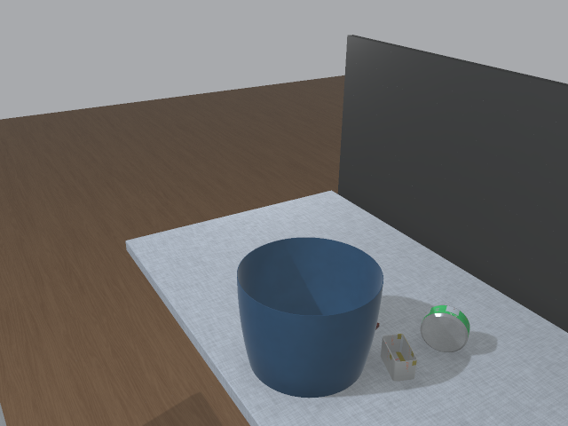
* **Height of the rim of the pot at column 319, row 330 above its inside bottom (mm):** 175 mm
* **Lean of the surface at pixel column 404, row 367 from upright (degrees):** 0°
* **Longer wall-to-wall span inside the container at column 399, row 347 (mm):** 70 mm
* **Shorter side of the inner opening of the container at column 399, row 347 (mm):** 38 mm
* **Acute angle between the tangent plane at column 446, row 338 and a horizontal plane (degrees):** 90°
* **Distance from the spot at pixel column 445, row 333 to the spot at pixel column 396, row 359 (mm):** 102 mm
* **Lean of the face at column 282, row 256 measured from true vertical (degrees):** 2°
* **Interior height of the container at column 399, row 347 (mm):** 40 mm
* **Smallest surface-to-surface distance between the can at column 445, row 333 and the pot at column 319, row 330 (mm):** 98 mm
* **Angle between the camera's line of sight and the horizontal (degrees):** 26°
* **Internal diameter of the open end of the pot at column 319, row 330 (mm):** 244 mm
